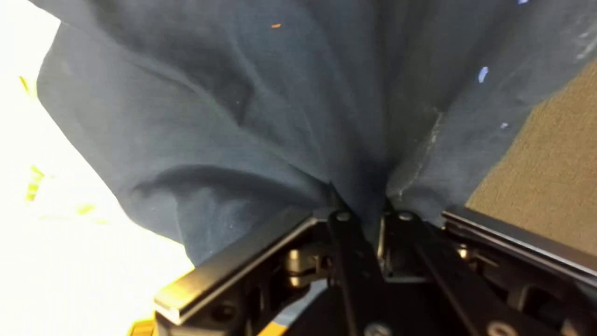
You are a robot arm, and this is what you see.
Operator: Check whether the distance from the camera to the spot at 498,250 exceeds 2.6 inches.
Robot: Yes
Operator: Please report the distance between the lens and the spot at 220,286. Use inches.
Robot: 3.5
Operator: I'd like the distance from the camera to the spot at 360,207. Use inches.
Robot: 5.9
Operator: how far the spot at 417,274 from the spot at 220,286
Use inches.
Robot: 2.4
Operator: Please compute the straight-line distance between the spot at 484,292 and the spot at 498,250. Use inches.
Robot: 1.4
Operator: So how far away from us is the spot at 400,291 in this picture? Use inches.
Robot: 3.4
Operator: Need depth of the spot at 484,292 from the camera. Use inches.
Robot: 3.3
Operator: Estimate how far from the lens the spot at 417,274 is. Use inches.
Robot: 4.3
